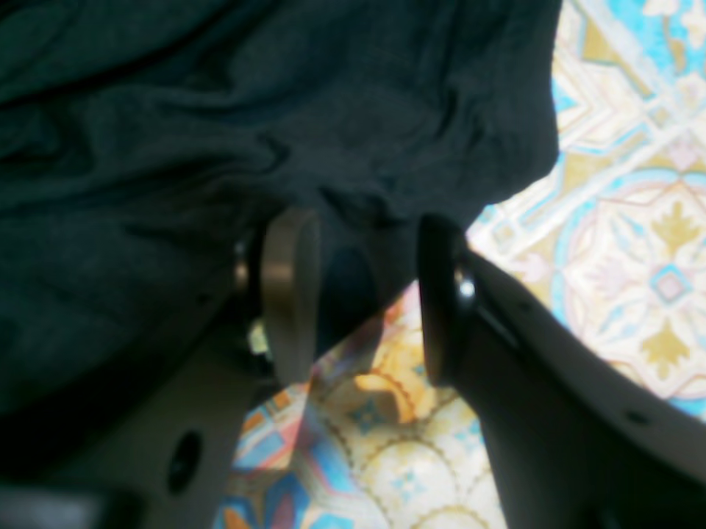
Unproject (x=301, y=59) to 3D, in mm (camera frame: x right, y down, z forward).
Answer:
(-20, -80, 156)

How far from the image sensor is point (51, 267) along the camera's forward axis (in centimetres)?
15.4

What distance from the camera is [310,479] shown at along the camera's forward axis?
0.469ft

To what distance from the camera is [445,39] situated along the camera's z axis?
6.23 inches

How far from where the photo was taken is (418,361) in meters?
0.146

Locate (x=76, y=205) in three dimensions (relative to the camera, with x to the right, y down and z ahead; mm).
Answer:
(-107, -23, 157)

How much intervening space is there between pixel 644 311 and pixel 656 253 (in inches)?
0.87

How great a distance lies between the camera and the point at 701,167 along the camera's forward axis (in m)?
0.149

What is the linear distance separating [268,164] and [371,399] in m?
0.097

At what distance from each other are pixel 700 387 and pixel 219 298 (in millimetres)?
166

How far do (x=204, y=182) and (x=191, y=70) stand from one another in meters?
0.045

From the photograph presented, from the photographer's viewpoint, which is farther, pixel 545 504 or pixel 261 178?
pixel 261 178

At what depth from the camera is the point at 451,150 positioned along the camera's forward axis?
15.5cm

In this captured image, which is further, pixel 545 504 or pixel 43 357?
pixel 43 357

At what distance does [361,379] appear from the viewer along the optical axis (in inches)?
5.75

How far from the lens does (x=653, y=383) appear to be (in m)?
0.141

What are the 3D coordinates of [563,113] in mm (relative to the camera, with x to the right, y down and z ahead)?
(81, -58, 154)

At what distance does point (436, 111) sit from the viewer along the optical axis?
157 mm

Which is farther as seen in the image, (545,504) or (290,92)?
(290,92)

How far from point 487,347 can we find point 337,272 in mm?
81

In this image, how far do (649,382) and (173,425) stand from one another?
0.155 meters
